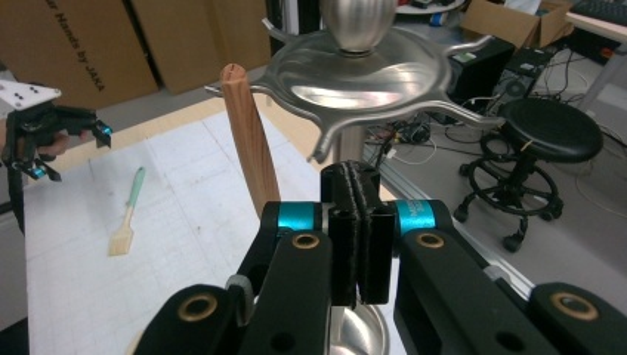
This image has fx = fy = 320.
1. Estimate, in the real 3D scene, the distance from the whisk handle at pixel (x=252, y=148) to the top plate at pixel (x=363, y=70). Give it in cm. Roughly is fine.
Approximately 6 cm
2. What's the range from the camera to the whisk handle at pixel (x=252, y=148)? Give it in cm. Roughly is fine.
Approximately 16 cm
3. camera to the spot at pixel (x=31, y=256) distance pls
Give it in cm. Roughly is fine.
Approximately 53 cm
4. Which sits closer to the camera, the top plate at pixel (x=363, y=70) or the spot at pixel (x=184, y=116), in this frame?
The top plate at pixel (x=363, y=70)
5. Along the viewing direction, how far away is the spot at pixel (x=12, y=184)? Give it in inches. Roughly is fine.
Approximately 24 in
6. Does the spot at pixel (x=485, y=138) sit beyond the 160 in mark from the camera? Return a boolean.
False
